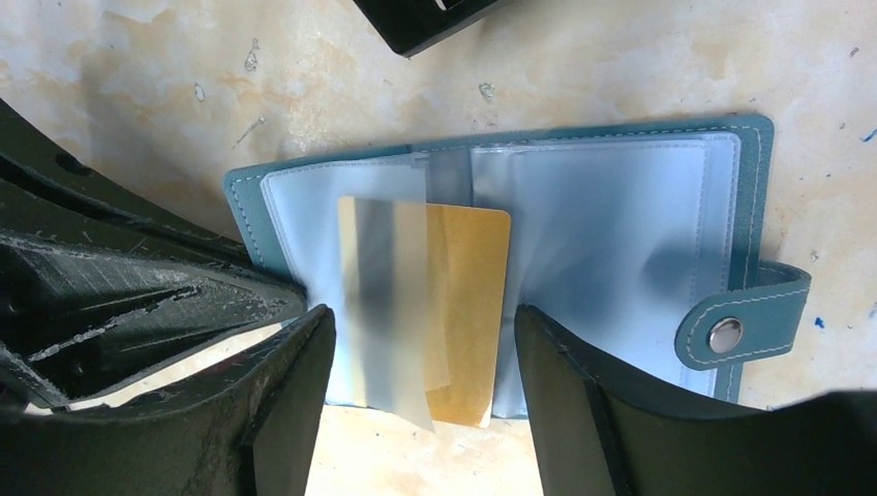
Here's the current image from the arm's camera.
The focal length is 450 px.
(1) If a text caption were centered exactly between the metal snap and the tan-yellow credit card near (424, 250), on which side of the caption would the metal snap be: right or left?
Solution: Right
(2) If the tan-yellow credit card near (424, 250) were pushed directly away from the metal snap, would it move to the right or left in the image?
Solution: Left
(3) If a waterline drawn on the image rose steadily from its bottom edge, which of the metal snap or the tan-yellow credit card near (424, 250) would it reach last?
Solution: The tan-yellow credit card
